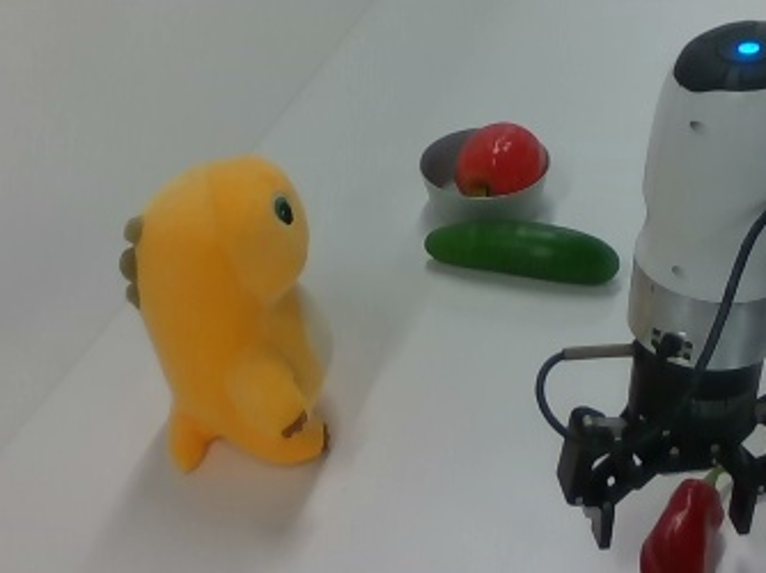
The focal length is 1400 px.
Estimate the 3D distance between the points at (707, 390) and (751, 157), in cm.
15.7
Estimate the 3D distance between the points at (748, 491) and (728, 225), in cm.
24.2
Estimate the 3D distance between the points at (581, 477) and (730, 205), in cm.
22.1
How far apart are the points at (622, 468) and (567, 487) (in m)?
0.036
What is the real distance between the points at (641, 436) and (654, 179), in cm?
18.1
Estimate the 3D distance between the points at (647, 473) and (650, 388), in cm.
6.8
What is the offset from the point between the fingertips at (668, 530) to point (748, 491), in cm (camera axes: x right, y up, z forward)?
4.7, 2.9, -2.1
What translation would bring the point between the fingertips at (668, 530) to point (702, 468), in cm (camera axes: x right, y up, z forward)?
1.3, 4.7, -4.5
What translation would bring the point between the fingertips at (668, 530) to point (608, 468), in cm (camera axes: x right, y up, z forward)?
-4.3, 4.5, -3.0
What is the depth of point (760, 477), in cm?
87.0
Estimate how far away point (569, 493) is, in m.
0.854
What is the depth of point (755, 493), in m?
0.878
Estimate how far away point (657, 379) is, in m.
0.798
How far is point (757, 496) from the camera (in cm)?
88.7
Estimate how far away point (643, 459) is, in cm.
84.8
